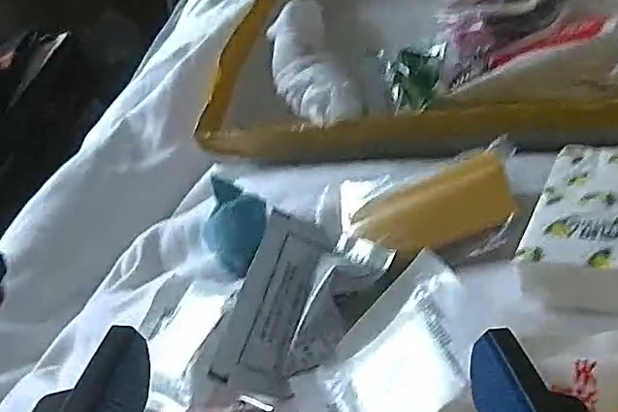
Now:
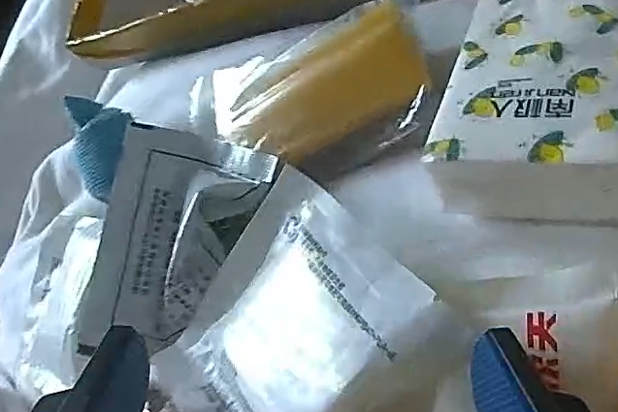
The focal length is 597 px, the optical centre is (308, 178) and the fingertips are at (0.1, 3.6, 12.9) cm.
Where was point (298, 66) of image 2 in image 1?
[416, 188]
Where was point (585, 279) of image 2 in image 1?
[617, 339]
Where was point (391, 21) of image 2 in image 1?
[493, 166]
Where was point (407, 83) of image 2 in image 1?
[501, 211]
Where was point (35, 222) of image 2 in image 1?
[131, 277]
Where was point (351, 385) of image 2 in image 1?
out of view
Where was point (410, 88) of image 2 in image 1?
[502, 215]
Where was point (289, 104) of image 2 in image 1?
[406, 215]
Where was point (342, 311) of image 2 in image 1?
[446, 359]
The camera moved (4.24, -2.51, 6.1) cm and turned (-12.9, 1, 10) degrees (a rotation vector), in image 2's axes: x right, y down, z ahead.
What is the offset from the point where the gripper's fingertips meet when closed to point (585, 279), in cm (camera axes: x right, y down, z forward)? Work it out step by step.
Same point in image 1: (617, 339)
Lens distortion: too large to triangulate
Depth ~ 12.2 cm
Right of the camera ~ 6.2 cm
Down from the camera ~ 2.3 cm
Offset = (right, down, depth) - fingertips = (6.2, 2.3, 12.2) - (0.1, 3.6, 12.9) = (6.1, -1.3, -0.7) cm
Between the fingers? no
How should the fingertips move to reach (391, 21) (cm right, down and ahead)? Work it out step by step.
Same point in image 1: (493, 166)
Lens distortion: too large to triangulate
Depth ~ 17.4 cm
Right of the camera = (x - centre x) * depth / focal length = (391 - 308) * 17.4 / 597 = 2.4 cm
Down from the camera = (y - centre y) * depth / focal length = (21 - 178) * 17.4 / 597 = -4.6 cm
Offset = (right, down, depth) - fingertips = (2.4, -4.6, 17.4) - (0.1, 3.6, 12.9) = (2.3, -8.2, 4.5) cm
Between the fingers? no
